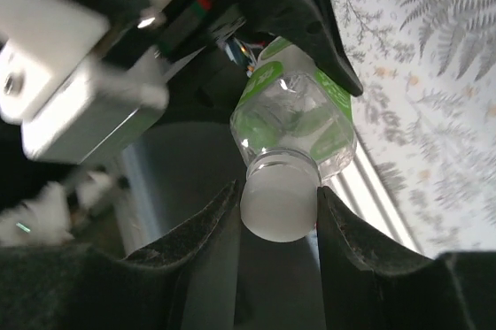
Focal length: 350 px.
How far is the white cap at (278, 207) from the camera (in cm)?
14.8
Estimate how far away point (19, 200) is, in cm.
96.1
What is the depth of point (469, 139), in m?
0.36
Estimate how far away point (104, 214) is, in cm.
83.2
